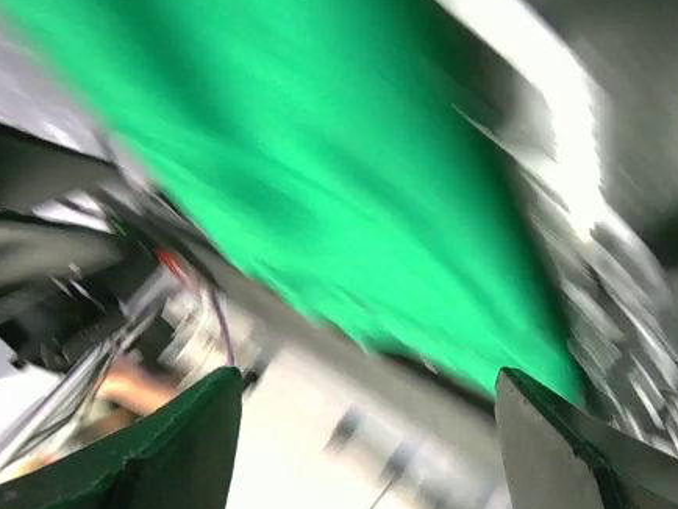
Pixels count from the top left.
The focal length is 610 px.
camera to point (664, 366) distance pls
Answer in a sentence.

From the viewpoint of this photo, point (664, 366) is 5.0 in away.

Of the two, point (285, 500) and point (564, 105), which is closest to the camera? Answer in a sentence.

Of point (285, 500) and point (564, 105), the shallower in depth is point (564, 105).

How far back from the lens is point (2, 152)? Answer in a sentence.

Point (2, 152) sits 13.5 in from the camera.

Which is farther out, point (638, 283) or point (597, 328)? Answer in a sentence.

Ranking point (638, 283) and point (597, 328) by depth, the farther comes out as point (597, 328).

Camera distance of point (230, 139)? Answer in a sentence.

Measured from the camera, point (230, 139) is 7.5 in away.

